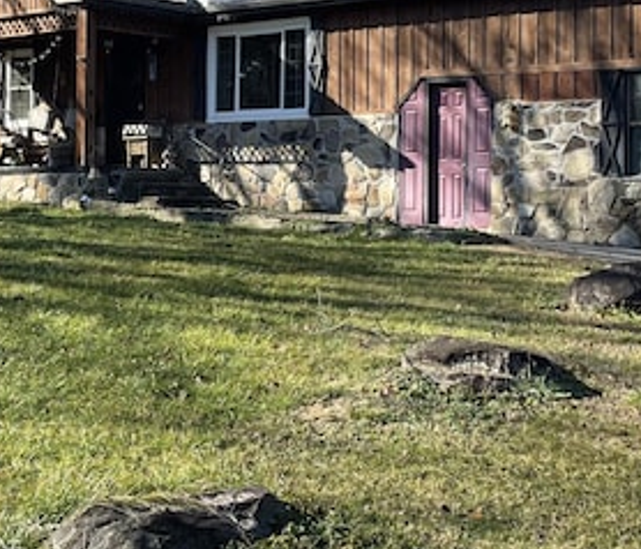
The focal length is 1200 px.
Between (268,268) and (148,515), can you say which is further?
(268,268)

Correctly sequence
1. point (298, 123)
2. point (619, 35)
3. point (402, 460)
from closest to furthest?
point (402, 460) → point (619, 35) → point (298, 123)

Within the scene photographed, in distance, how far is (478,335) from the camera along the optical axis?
25.0ft

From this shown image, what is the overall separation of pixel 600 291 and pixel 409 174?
22.5 ft

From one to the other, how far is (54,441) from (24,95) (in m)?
15.6

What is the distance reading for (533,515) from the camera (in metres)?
4.56

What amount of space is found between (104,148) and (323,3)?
14.6 ft

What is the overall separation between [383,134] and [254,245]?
177 inches

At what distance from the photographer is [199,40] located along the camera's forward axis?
17552 mm

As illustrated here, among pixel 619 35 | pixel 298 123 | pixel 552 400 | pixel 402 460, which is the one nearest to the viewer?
pixel 402 460

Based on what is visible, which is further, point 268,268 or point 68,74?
point 68,74

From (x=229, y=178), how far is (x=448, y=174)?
3532 mm

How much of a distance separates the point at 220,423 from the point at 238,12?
11.9 meters

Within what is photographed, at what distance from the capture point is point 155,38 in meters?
17.5

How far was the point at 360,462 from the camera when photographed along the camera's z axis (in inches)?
200

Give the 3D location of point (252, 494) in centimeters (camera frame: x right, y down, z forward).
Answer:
(-25, 79, 435)

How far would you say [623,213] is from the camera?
539 inches

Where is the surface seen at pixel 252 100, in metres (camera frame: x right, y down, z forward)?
(-0.98, -2.51, 17.15)

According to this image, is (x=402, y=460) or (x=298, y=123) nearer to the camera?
(x=402, y=460)

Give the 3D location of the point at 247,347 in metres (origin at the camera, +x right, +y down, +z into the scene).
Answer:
(-0.43, 0.42, 7.00)

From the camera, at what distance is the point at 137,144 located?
694 inches

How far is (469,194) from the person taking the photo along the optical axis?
14990 mm

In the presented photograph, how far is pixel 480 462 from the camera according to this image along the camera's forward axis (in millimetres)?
5121
